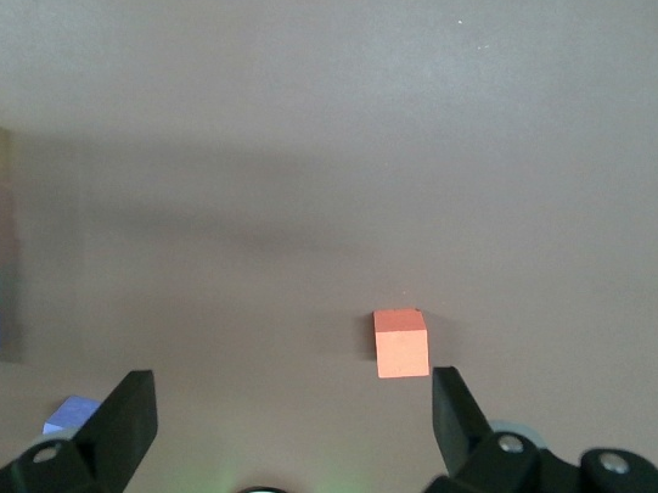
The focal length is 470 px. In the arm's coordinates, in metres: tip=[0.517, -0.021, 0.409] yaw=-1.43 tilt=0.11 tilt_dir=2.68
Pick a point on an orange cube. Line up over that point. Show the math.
Orange cube: pixel (400, 329)
Where the gripper would land: (335, 181)
Offset right in the image: about 0.077 m
Offset up in the image: about -0.169 m
Image right, in the arm's axes = (cos(yaw), sin(yaw)) = (cos(-1.43), sin(-1.43)) = (0.140, -0.990)
Image up, in the arm's axes = (-sin(yaw), cos(yaw)) = (0.990, 0.140)
Move = offset right * image right + offset up * image up = 0.077 * (0.140, -0.990) + (-0.169) * (0.990, 0.140) = (-0.157, -0.100) m
Target = tip + move = (0.517, -0.021) + (-0.157, -0.100) = (0.360, -0.121) m
Length of the move = sqrt((-0.157)^2 + (-0.100)^2) = 0.186 m
Lined up before the move (within 0.02 m)? 0.186 >= 0.02, so no
